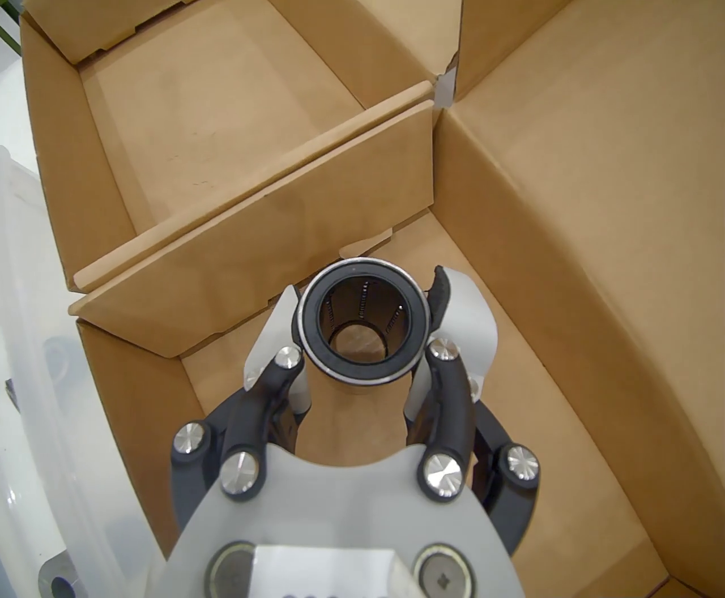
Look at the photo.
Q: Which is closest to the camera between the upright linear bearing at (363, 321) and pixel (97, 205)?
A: The upright linear bearing at (363, 321) sits closer.
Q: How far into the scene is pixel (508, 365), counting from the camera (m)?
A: Around 0.166 m.
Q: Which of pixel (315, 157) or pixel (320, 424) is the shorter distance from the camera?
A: That would be pixel (315, 157).
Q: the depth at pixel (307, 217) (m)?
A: 0.146 m.
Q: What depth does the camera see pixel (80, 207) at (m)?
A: The depth is 0.157 m.
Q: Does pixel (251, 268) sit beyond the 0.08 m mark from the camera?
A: Yep
